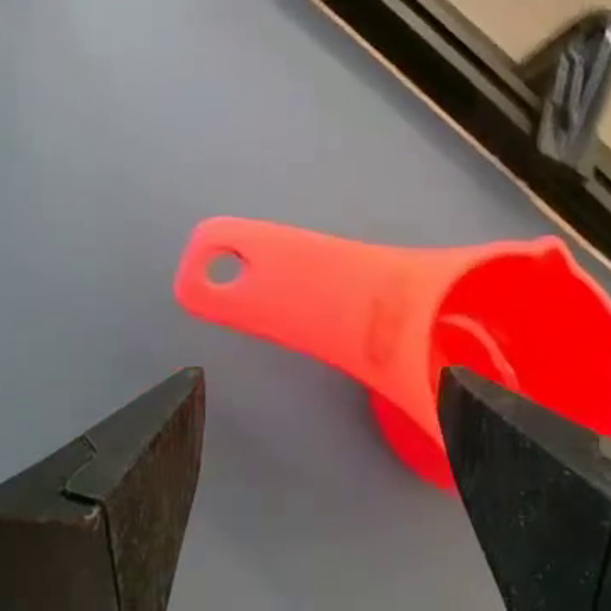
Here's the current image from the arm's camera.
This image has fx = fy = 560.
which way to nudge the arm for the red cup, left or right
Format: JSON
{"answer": "right"}
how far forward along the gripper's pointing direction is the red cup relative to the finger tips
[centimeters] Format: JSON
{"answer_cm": 7.9}
